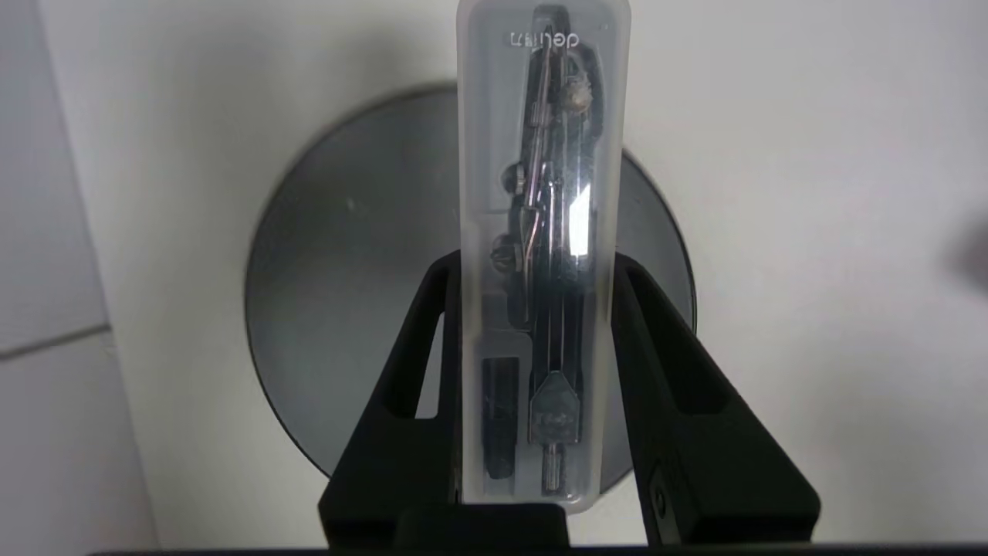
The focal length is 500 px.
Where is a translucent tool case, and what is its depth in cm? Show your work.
Position in the image: (540, 49)
Endpoints: (461, 256), (613, 256)
Span in the image = 613 - 461 = 152 px
Physical span ~ 3.5 cm
Depth = focal length * physical span / span in the image = 500 * 3.5 / 152 = 11.5 cm
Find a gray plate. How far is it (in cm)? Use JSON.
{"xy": [358, 226], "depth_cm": 25.8}
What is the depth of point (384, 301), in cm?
26.4
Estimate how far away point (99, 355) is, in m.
0.288
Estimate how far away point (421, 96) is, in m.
0.232
